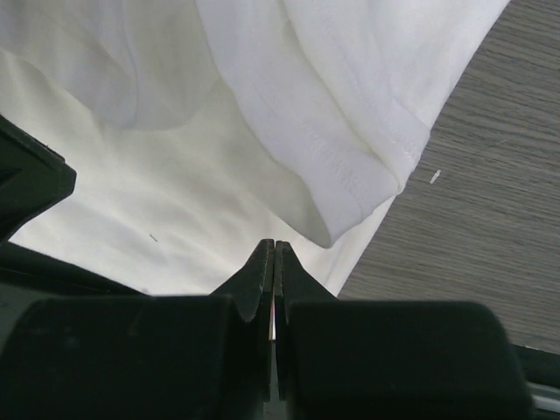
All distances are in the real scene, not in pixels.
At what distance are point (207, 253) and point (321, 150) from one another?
8.6cm

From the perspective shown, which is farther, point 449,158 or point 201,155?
point 449,158

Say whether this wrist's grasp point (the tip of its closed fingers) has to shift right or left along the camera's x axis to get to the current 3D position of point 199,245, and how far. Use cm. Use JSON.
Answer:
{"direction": "left", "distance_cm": 4.2}

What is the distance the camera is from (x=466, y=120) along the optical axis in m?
0.18

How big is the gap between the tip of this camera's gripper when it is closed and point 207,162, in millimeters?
54

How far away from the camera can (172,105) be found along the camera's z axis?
151 mm

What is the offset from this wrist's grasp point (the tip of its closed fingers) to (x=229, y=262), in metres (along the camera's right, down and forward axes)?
(-0.025, 0.011, 0.036)

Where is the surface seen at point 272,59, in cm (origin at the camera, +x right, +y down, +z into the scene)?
(-0.4, -6.0, 13.6)

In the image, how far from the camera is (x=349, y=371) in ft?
0.10

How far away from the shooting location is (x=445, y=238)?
0.21m

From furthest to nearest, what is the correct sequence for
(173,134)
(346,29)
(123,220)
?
1. (123,220)
2. (173,134)
3. (346,29)

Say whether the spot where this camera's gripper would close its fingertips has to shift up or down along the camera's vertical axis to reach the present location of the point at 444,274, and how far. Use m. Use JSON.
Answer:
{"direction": "down", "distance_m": 0.023}

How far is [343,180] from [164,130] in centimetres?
8.6

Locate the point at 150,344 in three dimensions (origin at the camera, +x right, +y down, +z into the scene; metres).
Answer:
(-0.012, 0.013, 0.032)

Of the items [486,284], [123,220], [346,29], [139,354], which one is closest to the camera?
[139,354]

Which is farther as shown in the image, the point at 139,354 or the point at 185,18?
the point at 185,18

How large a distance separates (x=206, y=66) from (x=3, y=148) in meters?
0.08

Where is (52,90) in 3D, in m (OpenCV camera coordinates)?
(-0.103, -0.054, 0.152)

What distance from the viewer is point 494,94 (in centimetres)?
17.9

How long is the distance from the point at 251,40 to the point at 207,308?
0.412 ft

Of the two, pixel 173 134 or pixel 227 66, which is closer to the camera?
pixel 227 66

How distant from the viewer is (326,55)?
134mm

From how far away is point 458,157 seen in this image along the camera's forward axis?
19.1 cm

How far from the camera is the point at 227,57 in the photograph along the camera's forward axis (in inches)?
5.36

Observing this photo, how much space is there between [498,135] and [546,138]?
0.089 ft

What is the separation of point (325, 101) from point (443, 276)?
0.470 feet

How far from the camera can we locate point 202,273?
19.1 cm
